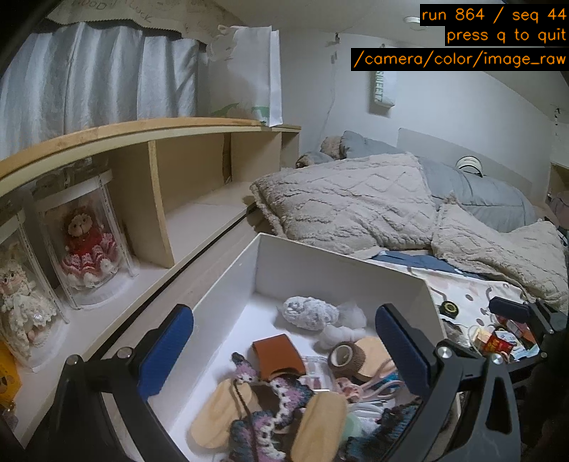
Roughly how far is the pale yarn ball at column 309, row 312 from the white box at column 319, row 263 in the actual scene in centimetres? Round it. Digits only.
7

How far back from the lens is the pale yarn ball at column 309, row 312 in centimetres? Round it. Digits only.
30

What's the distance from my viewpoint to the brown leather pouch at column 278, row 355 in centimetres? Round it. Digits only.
22

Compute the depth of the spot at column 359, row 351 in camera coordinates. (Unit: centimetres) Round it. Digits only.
23

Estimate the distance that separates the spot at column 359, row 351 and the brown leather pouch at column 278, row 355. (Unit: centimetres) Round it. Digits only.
10

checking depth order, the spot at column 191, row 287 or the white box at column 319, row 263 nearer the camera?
white box at column 319, row 263

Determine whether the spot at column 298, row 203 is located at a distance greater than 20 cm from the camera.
Yes

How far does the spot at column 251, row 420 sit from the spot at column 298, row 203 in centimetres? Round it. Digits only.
46

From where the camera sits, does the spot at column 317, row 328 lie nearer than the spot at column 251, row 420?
No

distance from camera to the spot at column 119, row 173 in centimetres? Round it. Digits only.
31

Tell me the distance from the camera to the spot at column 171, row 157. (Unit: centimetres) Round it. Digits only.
61

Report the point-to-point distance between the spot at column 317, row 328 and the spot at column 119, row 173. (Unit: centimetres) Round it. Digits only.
44

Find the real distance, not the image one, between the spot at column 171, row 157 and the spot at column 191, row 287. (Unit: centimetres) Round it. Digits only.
47

